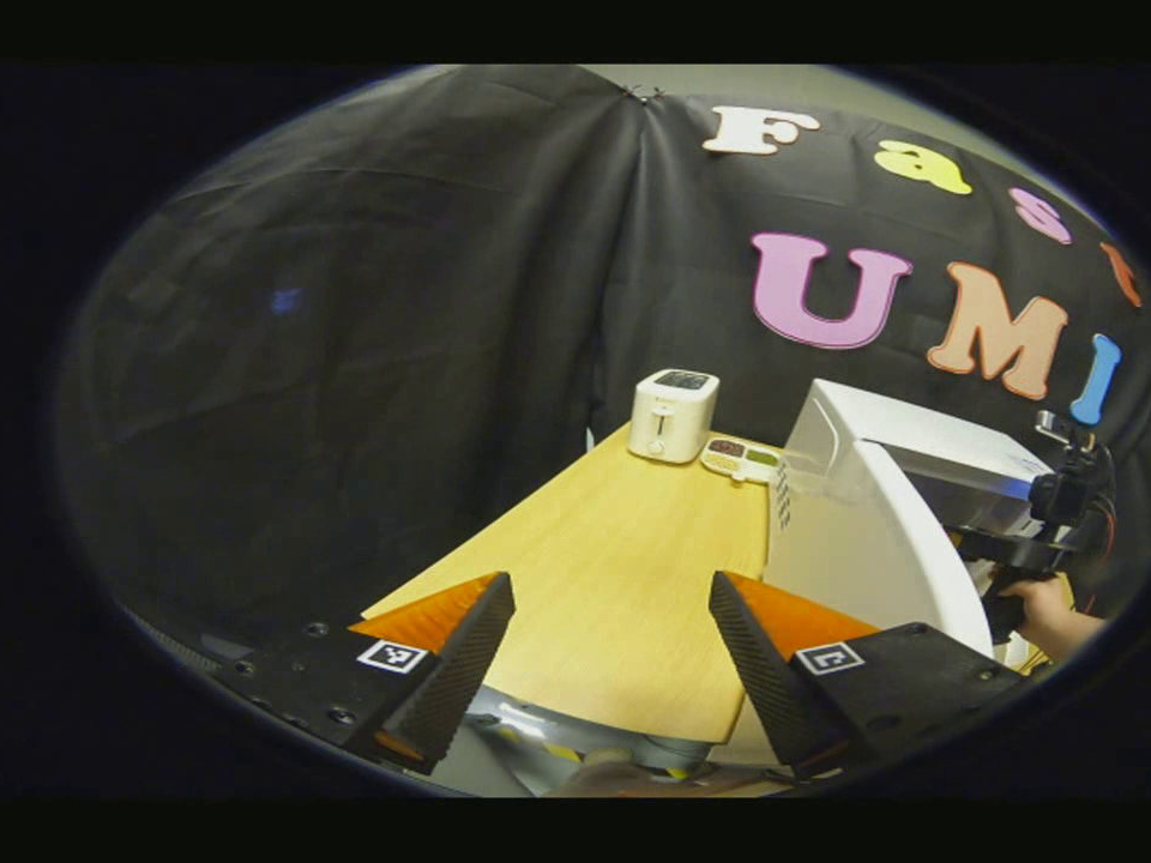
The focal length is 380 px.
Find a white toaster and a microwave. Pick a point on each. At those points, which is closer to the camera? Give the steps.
White toaster: pixel (672, 415), depth ≈ 60.4 cm
Microwave: pixel (930, 450), depth ≈ 27.3 cm
Comparison: 27.3 < 60.4
Answer: microwave
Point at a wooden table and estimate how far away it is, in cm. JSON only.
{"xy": [619, 565], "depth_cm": 40.1}
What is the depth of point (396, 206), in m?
0.351
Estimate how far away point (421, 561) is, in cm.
60.6
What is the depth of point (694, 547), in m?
0.448
